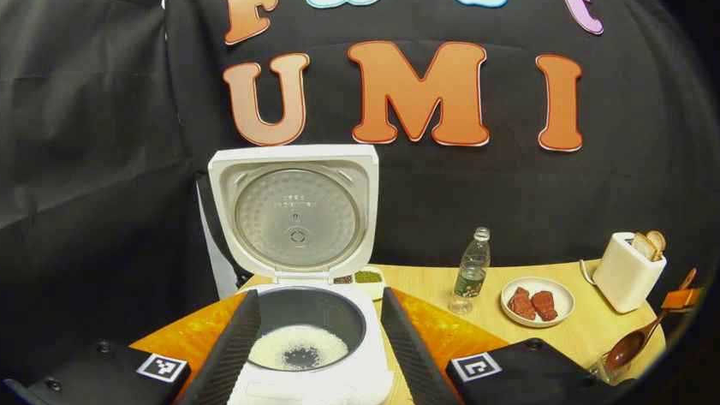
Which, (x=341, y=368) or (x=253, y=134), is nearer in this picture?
(x=341, y=368)

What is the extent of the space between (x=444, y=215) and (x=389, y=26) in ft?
1.928

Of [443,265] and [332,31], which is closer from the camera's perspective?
[332,31]

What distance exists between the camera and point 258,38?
0.667 metres

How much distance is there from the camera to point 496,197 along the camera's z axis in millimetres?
667

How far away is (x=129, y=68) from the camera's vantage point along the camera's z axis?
54.9cm

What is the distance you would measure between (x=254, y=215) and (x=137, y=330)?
2.601ft

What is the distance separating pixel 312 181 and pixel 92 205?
65.4 centimetres

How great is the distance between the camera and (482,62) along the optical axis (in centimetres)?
53.8

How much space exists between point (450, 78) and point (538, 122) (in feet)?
0.858

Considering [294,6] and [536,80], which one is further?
[294,6]

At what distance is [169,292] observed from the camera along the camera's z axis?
2.632 ft

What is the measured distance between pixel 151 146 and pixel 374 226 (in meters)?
0.811

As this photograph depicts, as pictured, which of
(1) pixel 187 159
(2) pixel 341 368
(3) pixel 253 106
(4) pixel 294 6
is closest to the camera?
(2) pixel 341 368

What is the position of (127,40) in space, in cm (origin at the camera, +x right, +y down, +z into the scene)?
(-75.6, -61.4, 50.3)

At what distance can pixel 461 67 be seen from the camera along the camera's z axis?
0.561 metres

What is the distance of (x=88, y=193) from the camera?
0.458m

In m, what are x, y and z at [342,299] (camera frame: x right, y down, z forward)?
(-0.022, 0.176, 0.414)

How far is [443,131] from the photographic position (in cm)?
63.7

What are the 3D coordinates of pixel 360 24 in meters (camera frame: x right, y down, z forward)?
(0.024, -0.531, 0.585)

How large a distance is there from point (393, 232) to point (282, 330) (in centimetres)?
44.8

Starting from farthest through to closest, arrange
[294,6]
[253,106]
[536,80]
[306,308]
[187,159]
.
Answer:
[187,159]
[253,106]
[294,6]
[536,80]
[306,308]

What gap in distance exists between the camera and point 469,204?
0.695m
